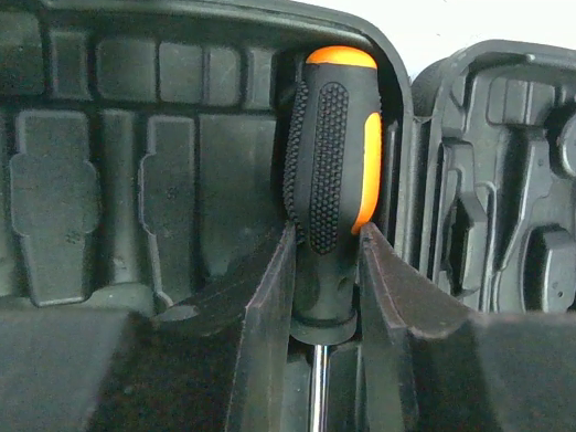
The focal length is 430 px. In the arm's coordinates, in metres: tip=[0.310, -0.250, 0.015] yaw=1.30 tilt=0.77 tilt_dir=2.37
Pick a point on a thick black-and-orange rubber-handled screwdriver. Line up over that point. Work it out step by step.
Thick black-and-orange rubber-handled screwdriver: pixel (334, 150)
Spot straight below the gripper: (324, 233)
Gap right in the image ≈ -0.001 m
Gap up in the image ≈ 0.031 m
Image right, in the arm's axes = (cos(yaw), sin(yaw)) = (cos(1.30), sin(1.30)) = (0.267, 0.964)
Image up, in the arm's axes = (-sin(yaw), cos(yaw)) = (-0.964, 0.267)
Move = gap right × image right + gap up × image up = -0.001 × (0.267, 0.964) + 0.031 × (-0.964, 0.267) = (-0.030, 0.007) m
New position = tip + move = (0.310, -0.250) + (-0.030, 0.007) = (0.280, -0.243) m
Length of the move = √((-0.030)² + 0.007²) = 0.031 m
Lined up to begin with (within 0.02 m)? 0.031 ≥ 0.02, so no
